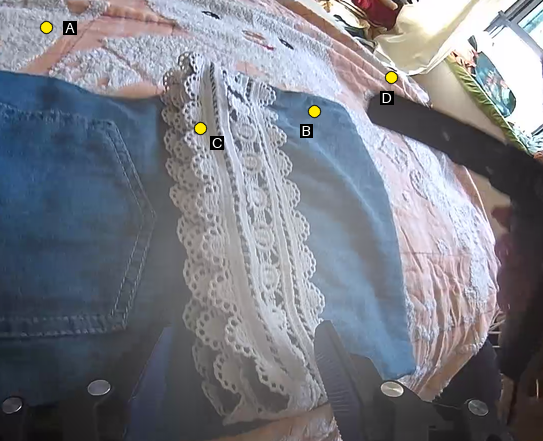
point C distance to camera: 15 centimeters.
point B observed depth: 23 centimeters.
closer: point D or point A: Point A.
